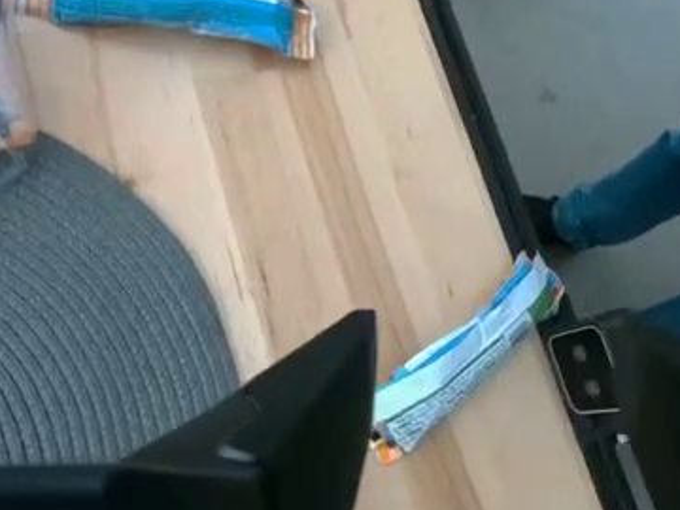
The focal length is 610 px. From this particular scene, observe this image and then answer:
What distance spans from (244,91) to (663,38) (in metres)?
1.527

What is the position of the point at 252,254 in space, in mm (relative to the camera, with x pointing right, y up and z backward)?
(-40, 1, -299)

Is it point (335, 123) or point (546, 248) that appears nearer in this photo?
point (335, 123)

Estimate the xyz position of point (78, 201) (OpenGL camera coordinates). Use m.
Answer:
(-0.113, 0.024, -0.290)

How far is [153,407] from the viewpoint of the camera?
273 mm

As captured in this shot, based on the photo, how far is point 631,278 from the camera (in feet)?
4.171

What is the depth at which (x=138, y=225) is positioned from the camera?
0.958 ft

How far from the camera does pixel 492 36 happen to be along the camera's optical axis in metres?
1.344

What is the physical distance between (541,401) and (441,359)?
0.072 m

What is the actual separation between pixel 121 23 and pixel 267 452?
30.3 cm

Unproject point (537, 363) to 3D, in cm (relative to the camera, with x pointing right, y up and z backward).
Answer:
(10.4, -5.8, -31.3)

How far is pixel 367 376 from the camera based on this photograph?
8.8 cm

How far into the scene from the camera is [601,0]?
4.747 feet

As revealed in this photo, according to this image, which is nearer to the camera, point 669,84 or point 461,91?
point 461,91

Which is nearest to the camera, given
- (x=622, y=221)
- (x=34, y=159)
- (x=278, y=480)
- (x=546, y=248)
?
(x=278, y=480)

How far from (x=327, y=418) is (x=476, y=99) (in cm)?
30.6

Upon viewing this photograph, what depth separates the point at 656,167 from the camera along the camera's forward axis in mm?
920

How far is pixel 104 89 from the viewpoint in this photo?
306 millimetres

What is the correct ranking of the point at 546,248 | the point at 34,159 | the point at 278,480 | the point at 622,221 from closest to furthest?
the point at 278,480 → the point at 34,159 → the point at 622,221 → the point at 546,248

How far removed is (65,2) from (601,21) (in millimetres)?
1445

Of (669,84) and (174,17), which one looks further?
(669,84)

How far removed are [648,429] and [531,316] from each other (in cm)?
21.9

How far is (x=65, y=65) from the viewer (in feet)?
1.002
